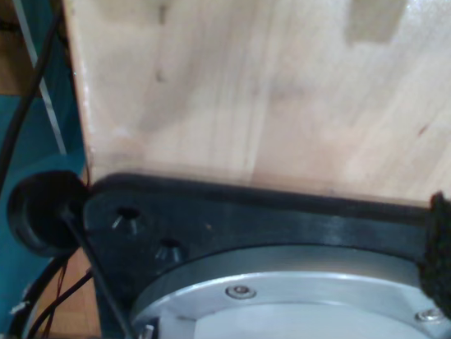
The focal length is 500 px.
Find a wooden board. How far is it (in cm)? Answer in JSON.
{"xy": [315, 91], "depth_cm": 10.2}
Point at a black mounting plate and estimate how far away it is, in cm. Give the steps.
Location: (149, 225)
Edge pixels: (94, 248), (364, 201)
Size in the image = √((364 - 94)² + (248 - 201)²) = 274 px
Real size ≈ 7.4 cm
Depth = focal length × real size / size in the image = 500 × 7.4 / 274 = 13.5 cm
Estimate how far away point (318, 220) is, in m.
0.124
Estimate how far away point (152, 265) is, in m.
0.147
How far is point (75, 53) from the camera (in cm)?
10.3
